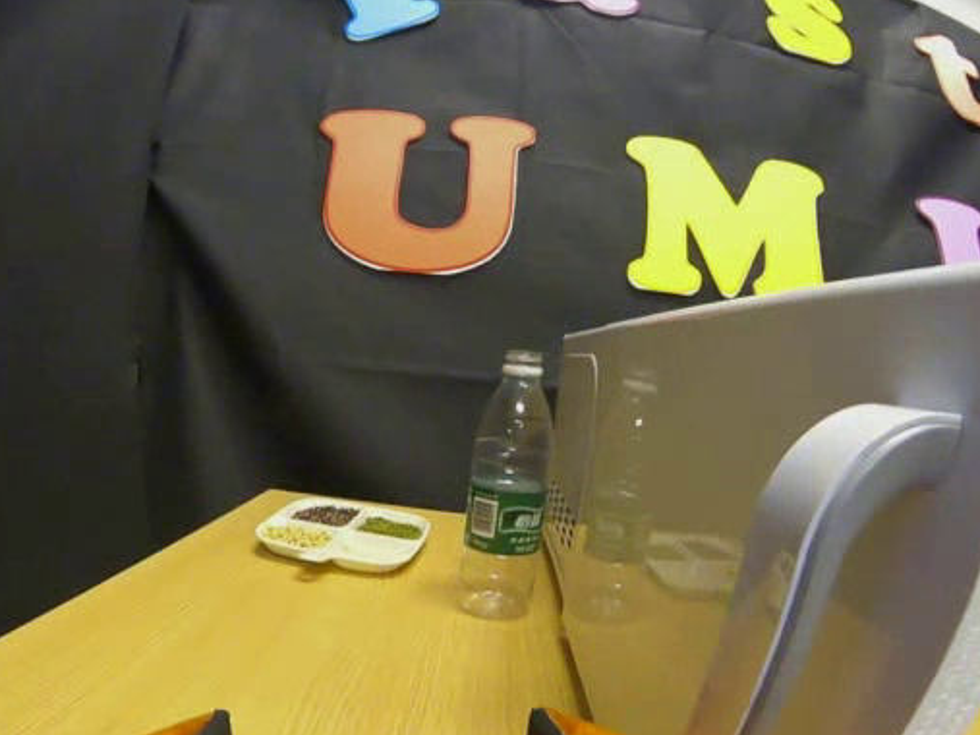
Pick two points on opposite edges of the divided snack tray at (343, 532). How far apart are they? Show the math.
True size ≈ 15.1 cm
Edges: (265, 520), (423, 550)
Size in the image = √((423 - 265)² + (550 - 520)²) = 161 px
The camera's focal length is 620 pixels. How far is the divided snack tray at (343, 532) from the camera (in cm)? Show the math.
Depth = focal length · true size / size in the image = 620 · 15.1 / 161 = 58.1 cm
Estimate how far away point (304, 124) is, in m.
0.756
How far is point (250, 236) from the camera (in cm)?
76.6
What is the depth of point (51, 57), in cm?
52.1
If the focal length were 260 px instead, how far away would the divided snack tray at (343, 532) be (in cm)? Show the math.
Depth = focal length · true size / size in the image = 260 · 15.1 / 161 = 24.4 cm
